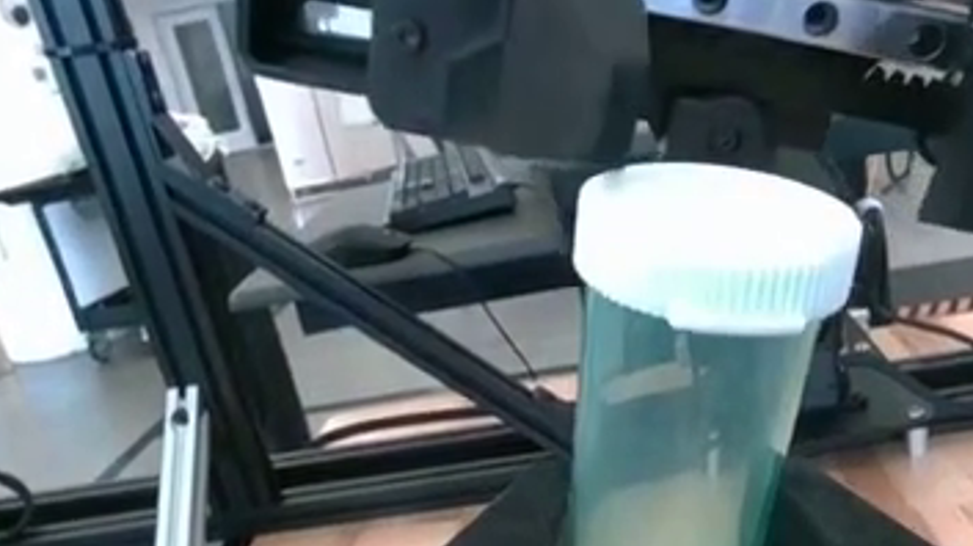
**Say the move that gets the fingers lined up with the white cap. Tell me briefly.**
Shift it 0 centimetres to the right and 4 centimetres up.

